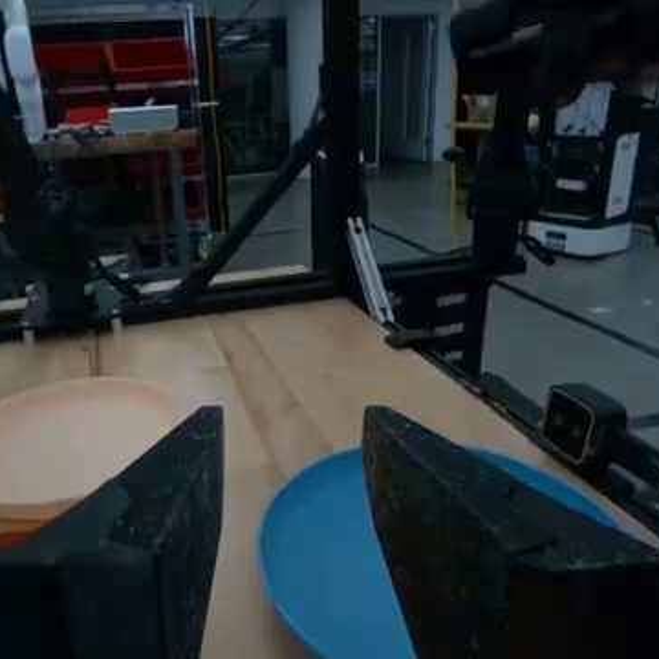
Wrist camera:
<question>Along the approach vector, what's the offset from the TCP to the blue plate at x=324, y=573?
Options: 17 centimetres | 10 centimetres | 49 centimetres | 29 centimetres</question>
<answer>17 centimetres</answer>
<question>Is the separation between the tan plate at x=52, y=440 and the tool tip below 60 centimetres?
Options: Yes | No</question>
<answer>Yes</answer>
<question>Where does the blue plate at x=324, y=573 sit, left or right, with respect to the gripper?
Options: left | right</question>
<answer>right</answer>
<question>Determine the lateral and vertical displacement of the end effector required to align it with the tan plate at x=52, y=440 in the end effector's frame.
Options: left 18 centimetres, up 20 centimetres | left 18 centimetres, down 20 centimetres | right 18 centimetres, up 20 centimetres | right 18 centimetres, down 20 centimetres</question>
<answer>left 18 centimetres, down 20 centimetres</answer>
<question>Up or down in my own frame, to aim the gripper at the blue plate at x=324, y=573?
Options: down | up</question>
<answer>down</answer>
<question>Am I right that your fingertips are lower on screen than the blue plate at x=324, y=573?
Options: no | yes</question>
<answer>no</answer>
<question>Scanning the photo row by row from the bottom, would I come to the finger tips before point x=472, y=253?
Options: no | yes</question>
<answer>yes</answer>
